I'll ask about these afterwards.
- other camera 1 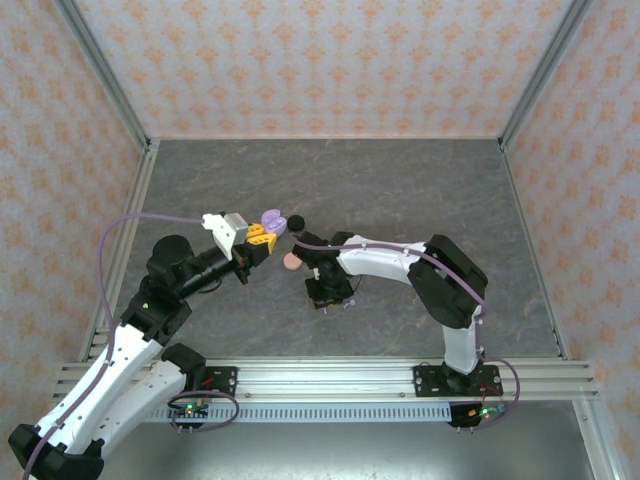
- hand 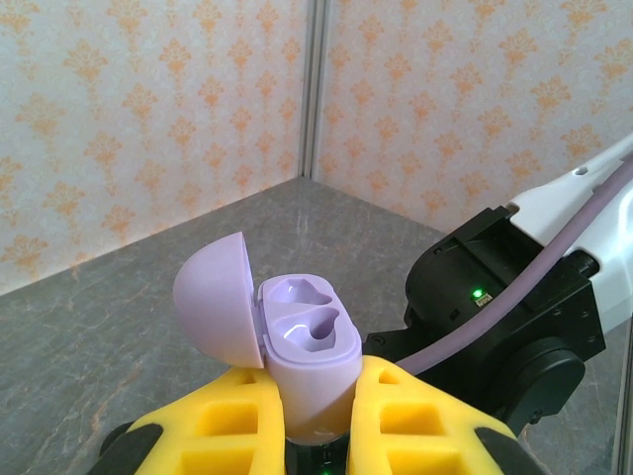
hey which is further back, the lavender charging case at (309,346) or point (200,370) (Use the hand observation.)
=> Point (200,370).
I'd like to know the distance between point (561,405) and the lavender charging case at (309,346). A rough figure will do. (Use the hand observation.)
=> 6 inches.
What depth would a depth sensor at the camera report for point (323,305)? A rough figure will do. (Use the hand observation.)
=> 4 inches.
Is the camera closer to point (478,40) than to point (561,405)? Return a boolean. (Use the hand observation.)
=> False
